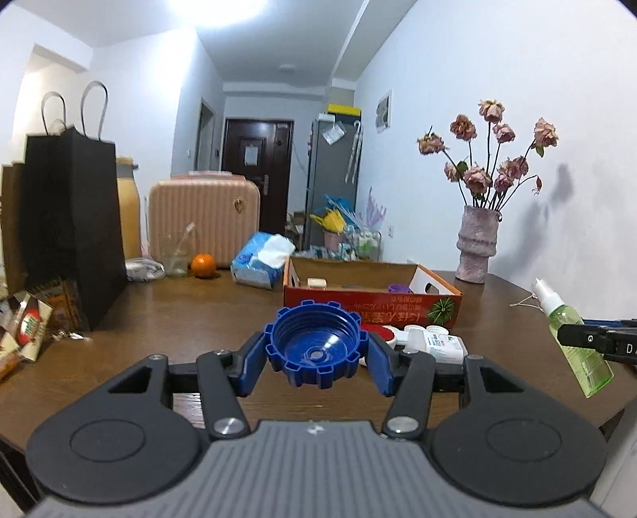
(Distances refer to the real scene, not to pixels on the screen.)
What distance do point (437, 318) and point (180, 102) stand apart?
3107mm

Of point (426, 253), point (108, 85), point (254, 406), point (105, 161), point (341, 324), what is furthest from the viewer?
point (108, 85)

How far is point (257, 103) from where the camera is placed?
4473 millimetres

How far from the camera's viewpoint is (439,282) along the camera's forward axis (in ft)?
1.97

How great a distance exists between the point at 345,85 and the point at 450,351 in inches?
160.57

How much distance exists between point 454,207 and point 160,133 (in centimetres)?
271.2

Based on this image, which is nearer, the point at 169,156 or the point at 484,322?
the point at 484,322

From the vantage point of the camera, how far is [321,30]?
7.962ft

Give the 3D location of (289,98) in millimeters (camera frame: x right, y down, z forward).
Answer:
(-471, -2843, 4482)

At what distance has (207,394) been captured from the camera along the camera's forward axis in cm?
7.3

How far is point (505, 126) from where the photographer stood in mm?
606

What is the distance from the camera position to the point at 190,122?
2922mm

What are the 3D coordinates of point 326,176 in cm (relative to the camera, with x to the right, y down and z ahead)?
(10.0, -100.7, 325.7)

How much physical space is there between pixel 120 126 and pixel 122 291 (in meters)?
2.87

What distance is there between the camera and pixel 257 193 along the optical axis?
756mm

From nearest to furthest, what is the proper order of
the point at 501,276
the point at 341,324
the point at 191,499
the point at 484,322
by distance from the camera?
the point at 191,499, the point at 341,324, the point at 484,322, the point at 501,276

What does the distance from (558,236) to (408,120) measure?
152.3 centimetres

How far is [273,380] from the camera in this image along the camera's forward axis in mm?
350

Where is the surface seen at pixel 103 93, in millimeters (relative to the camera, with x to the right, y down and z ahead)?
(-2353, -1893, 2228)

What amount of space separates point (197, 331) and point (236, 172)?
479.2cm

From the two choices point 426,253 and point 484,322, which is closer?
point 484,322

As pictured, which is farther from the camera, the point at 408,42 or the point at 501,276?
the point at 408,42

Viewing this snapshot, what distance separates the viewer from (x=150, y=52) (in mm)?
2208
